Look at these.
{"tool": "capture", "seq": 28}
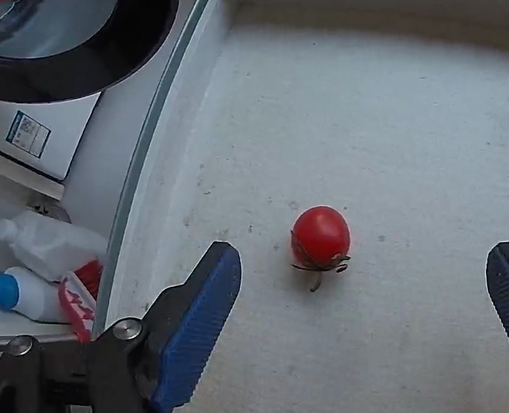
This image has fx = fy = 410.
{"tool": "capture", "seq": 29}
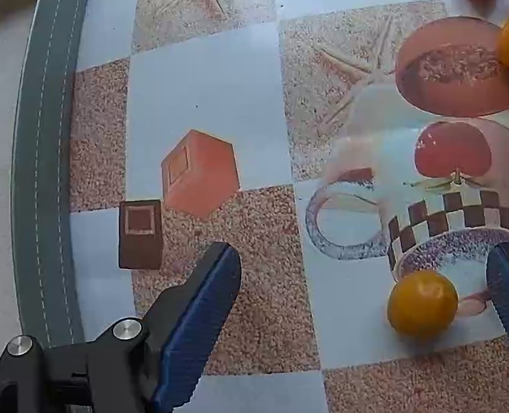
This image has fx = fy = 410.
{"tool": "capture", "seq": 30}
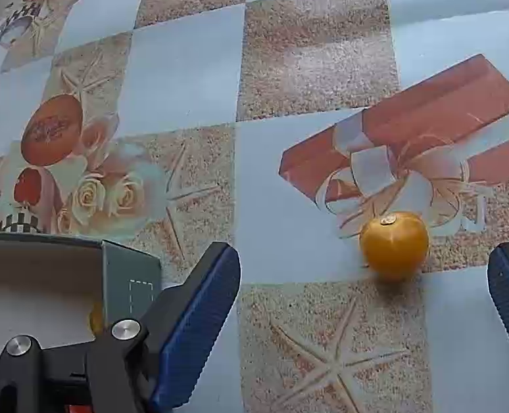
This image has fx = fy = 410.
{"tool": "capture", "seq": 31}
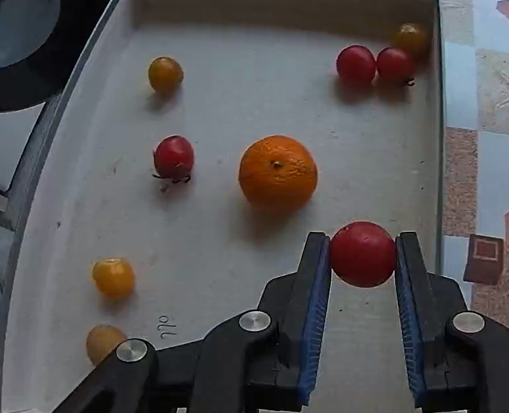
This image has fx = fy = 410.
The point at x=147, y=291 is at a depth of 20.5cm.
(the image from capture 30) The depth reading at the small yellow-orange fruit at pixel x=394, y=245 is 11.4cm.
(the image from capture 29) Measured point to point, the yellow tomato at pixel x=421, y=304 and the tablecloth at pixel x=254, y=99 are 9.0cm apart.
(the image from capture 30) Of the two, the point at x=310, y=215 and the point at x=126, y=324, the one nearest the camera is the point at x=126, y=324.
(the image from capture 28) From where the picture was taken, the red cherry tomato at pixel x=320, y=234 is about 14.1cm away.
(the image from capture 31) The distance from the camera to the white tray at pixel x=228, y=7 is 25.1cm.
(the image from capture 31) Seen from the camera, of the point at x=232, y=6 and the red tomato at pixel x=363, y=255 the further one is the point at x=232, y=6.
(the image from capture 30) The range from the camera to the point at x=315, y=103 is 15.3cm.
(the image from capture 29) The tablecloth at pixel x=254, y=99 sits 14.4cm from the camera.
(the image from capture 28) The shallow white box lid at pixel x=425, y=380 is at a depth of 13.6cm.
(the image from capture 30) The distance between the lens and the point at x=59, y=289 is 17.4cm.
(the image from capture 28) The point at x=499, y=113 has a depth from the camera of 14.8cm.
